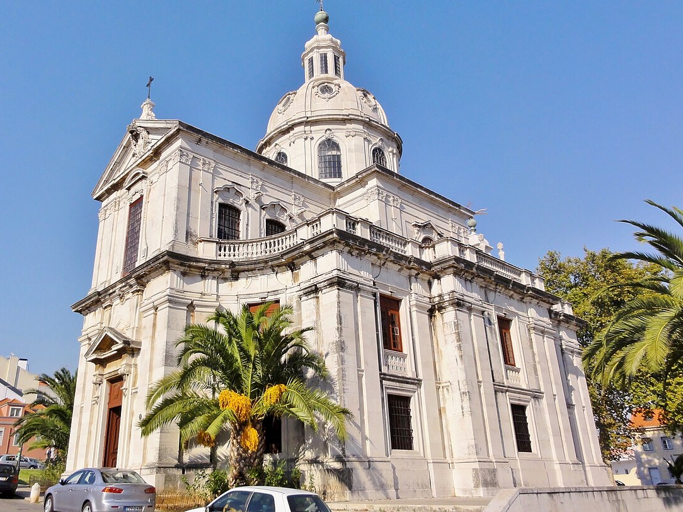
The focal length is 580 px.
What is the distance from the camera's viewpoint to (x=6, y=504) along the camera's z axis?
18.7m

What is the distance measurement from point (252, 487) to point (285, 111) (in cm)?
2840

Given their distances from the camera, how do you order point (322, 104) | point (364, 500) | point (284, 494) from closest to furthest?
point (284, 494)
point (364, 500)
point (322, 104)

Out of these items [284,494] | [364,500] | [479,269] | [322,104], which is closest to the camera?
[284,494]

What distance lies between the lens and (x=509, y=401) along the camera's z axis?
73.7 feet

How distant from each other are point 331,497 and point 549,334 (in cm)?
1481

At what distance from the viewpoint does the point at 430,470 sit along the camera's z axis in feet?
63.1

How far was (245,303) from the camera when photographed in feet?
65.1

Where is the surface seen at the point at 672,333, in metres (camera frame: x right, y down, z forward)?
(7.60, 1.78, 13.39)

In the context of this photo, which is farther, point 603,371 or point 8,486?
point 8,486

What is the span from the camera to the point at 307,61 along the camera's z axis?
39.3m

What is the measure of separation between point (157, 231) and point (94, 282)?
18.8 ft

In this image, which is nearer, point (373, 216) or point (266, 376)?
point (266, 376)

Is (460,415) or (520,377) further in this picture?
(520,377)

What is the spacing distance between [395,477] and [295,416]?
15.7 ft

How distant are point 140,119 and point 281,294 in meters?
11.0

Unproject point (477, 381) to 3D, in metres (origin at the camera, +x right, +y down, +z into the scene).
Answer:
(4.97, 4.56, 21.21)

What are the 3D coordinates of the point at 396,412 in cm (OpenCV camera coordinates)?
(183, 519, 1935)

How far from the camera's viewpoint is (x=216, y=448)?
1849 cm

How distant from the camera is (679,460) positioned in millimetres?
32793

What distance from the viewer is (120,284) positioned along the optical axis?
22.7m

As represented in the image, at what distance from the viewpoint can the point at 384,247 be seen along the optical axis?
20550 millimetres

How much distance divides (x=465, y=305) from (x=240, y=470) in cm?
1069
